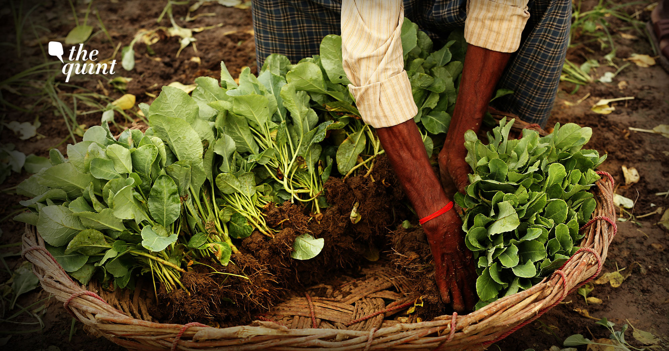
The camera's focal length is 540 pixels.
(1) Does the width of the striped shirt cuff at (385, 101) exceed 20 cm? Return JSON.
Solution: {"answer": false}
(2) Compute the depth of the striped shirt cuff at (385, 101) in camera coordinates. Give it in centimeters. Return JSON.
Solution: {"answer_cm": 102.9}
